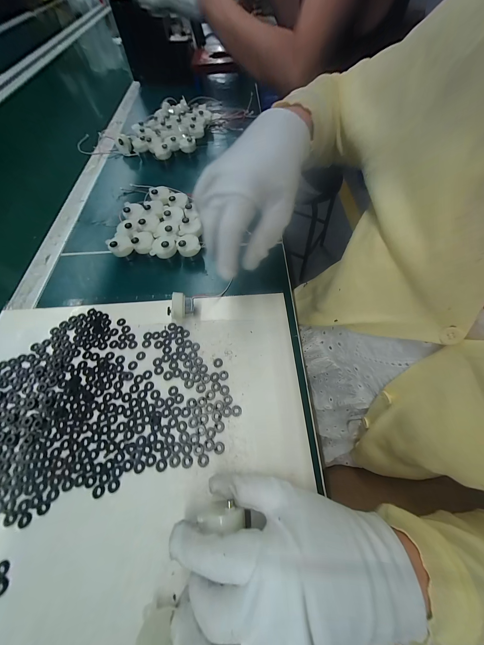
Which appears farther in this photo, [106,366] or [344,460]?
[344,460]

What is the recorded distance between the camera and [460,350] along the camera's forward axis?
149mm

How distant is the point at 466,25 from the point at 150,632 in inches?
17.50

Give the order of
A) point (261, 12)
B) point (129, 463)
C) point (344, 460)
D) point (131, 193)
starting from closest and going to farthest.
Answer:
point (129, 463), point (344, 460), point (131, 193), point (261, 12)

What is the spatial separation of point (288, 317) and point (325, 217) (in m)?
1.096

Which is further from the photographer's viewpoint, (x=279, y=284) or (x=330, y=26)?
(x=330, y=26)

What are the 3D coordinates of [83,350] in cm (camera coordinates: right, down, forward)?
(-19.1, 3.5, 25.0)

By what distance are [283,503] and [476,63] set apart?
323mm

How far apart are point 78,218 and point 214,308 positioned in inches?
12.21

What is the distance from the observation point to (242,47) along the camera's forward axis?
16.49 inches

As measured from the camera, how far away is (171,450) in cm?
20.0

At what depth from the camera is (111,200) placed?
15.21 inches

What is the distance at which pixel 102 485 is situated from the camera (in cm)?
18.9

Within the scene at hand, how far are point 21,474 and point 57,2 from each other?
8.027ft

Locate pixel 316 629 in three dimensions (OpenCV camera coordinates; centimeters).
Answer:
(4.3, 17.5, 11.7)

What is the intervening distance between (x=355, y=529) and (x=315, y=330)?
0.189m

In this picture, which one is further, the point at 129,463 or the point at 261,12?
the point at 261,12

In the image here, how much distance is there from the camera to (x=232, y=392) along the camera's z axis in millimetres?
222

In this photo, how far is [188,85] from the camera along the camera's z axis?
2.118 ft

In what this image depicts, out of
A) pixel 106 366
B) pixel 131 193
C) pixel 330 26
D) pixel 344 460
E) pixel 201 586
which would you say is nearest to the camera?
pixel 201 586

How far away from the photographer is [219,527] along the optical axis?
0.148 m

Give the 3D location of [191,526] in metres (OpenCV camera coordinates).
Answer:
(-0.037, 0.152, 0.154)

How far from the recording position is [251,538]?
140 millimetres
